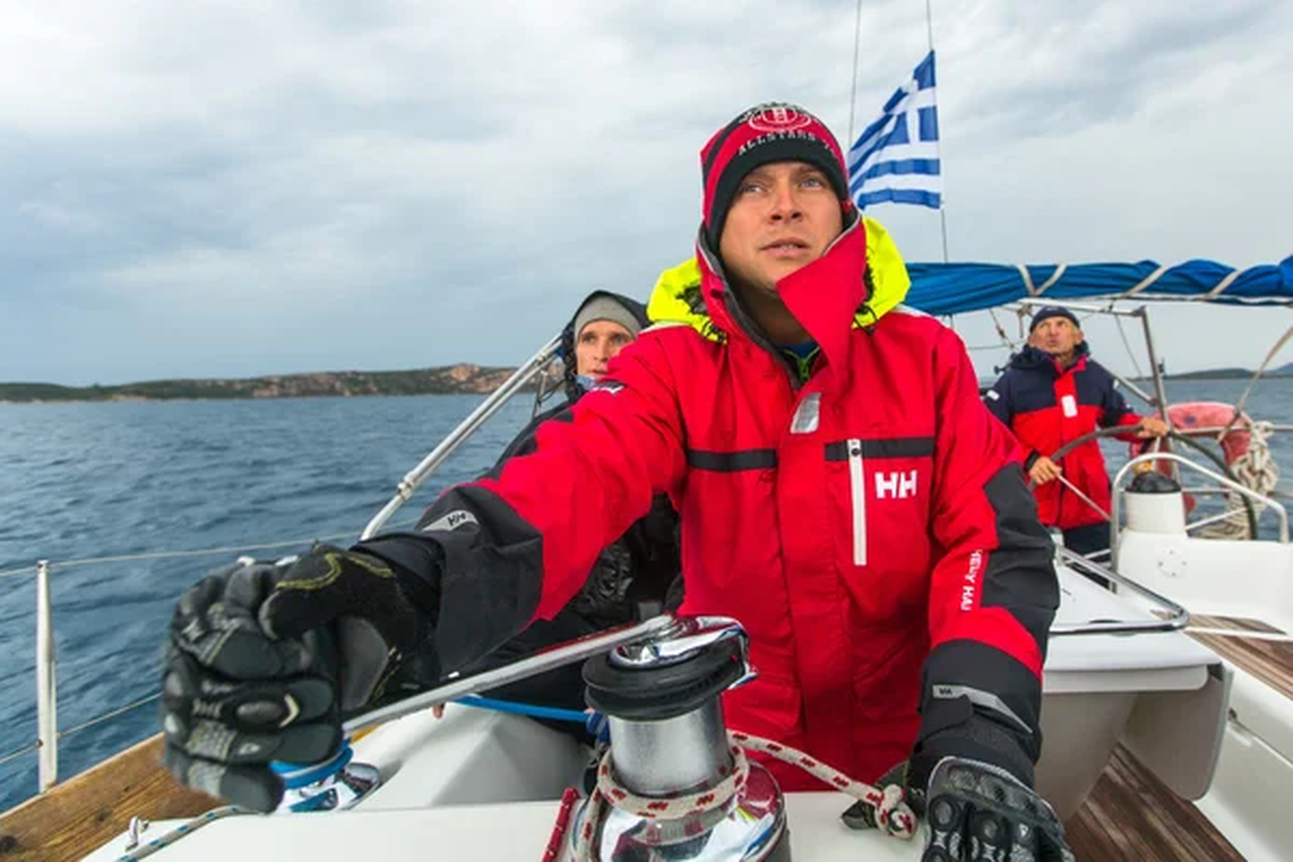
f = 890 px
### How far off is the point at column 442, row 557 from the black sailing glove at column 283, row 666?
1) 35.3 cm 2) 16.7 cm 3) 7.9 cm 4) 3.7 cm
2

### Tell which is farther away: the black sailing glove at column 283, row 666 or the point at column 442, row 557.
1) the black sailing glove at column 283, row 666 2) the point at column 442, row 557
2

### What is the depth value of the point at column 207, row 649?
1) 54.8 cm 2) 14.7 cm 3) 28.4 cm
1

